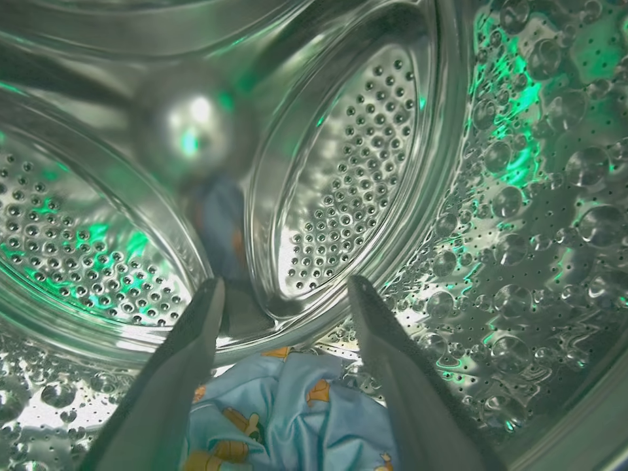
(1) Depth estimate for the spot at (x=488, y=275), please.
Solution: approx. 10.9 in
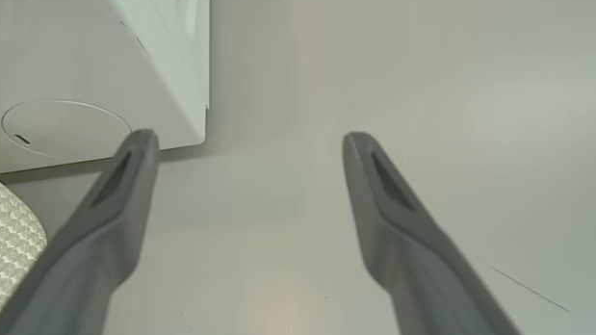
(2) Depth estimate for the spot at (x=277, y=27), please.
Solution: approx. 22.7 in
